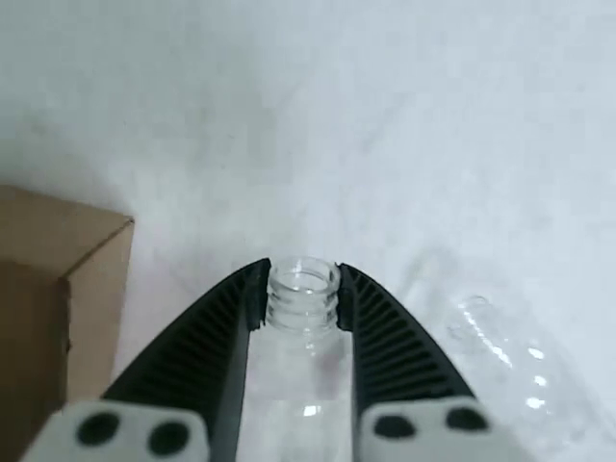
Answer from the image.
viewer distance to point (x=526, y=142): 6.0 in
point (x=126, y=171) camera range: 6.0 in
Distance (point (x=500, y=437), point (x=295, y=15)): 5.0 in
point (x=240, y=115) camera depth: 5.8 in
point (x=295, y=15) depth estimate: 5.4 in
distance from point (x=126, y=171) to point (x=526, y=142): 5.6 in
camera-to-point (x=500, y=437) distance: 2.9 in
closer to camera (point (x=528, y=240) vs point (x=88, y=318)): point (x=88, y=318)
